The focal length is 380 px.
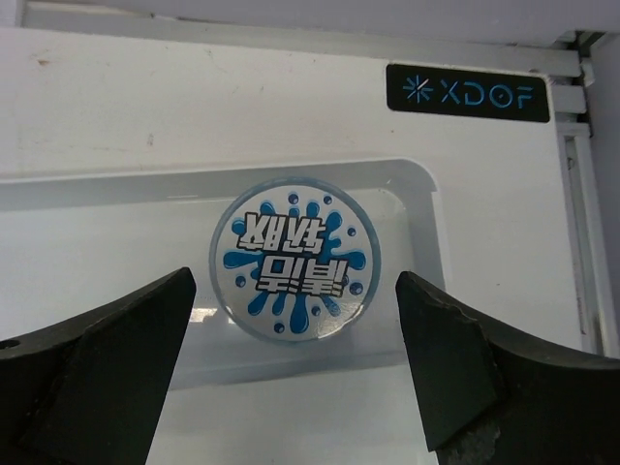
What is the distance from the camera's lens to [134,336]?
0.10 meters

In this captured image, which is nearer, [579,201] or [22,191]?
[22,191]

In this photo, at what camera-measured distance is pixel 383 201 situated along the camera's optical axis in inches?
8.70

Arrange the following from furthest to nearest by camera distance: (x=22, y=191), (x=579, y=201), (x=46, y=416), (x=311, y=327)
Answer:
(x=579, y=201) > (x=22, y=191) > (x=311, y=327) > (x=46, y=416)

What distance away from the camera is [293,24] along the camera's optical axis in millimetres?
261

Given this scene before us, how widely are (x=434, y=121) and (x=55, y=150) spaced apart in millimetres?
225

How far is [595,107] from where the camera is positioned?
27.8 cm

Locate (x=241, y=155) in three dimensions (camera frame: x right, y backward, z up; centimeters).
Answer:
(-4.0, -22.2, 4.8)

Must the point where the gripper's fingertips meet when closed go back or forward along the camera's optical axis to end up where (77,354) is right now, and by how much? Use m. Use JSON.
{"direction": "back", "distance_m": 0.073}

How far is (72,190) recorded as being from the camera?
18.0 cm

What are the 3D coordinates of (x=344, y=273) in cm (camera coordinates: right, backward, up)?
(1.3, -14.0, -1.3)

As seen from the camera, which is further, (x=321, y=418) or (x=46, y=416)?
(x=321, y=418)

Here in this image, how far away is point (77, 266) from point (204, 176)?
8.4 centimetres

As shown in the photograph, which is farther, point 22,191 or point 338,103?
point 338,103

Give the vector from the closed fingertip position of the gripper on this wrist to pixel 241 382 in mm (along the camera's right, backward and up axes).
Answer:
(-29, -44, -57)

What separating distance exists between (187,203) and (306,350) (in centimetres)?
10.3

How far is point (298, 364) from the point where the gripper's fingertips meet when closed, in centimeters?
6.9

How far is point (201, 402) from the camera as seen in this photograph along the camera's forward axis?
0.19 metres

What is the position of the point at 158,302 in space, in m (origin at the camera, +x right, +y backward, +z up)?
(-0.047, -0.118, -0.020)

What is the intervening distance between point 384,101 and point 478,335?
0.613 feet

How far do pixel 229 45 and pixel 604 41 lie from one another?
0.27 m

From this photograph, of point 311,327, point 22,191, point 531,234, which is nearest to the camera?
point 311,327

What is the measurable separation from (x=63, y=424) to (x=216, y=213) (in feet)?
0.48

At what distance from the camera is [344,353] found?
201mm

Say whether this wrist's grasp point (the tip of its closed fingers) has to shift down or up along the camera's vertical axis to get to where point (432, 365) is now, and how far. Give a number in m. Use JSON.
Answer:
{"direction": "down", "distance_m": 0.021}

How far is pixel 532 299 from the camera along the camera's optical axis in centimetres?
22.1

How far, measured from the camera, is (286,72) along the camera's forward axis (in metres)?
0.24
